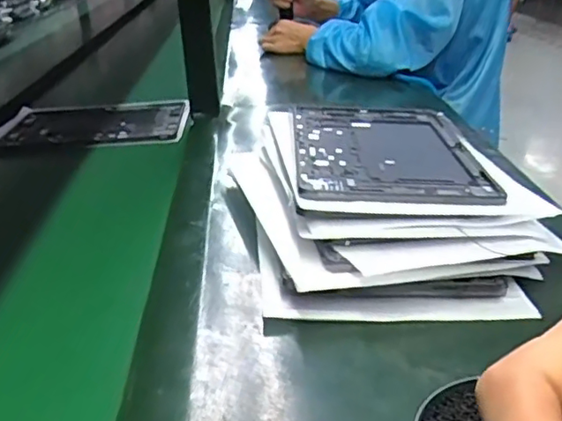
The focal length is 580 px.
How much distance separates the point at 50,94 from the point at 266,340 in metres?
1.80

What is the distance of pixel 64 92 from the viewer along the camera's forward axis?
199.5cm

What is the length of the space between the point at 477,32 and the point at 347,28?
0.828 feet

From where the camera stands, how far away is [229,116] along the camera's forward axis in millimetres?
843

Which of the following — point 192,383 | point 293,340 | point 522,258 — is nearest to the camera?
point 192,383

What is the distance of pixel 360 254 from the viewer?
0.45 m

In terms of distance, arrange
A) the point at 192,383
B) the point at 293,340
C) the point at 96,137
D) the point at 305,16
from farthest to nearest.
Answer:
the point at 305,16, the point at 96,137, the point at 293,340, the point at 192,383

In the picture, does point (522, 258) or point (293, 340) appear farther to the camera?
point (522, 258)

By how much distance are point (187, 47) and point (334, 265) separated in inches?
17.74

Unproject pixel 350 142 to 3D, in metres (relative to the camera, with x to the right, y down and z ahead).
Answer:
(0.070, -0.068, 0.589)

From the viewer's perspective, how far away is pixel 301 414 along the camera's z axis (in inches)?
13.54

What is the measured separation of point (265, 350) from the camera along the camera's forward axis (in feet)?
1.29

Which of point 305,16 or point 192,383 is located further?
point 305,16

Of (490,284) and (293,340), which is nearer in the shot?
(293,340)

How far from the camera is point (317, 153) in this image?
0.56 m

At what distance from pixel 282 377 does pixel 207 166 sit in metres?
0.38

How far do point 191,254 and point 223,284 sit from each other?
0.06 meters

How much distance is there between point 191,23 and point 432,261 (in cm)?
47.2

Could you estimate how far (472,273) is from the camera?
447 mm

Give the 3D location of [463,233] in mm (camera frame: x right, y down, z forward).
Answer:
(140, 18, 457)

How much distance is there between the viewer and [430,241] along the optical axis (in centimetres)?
45.4

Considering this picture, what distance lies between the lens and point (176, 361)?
38.1 cm

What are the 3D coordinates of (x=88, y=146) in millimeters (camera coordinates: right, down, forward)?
(-264, -88, 791)
